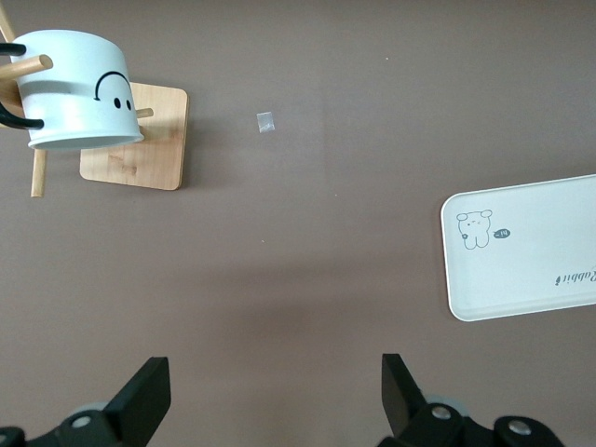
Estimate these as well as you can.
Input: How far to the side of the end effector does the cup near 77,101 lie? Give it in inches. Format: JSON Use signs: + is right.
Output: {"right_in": -6.9}
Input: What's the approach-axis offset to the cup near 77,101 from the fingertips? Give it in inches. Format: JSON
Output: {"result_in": 5.7}
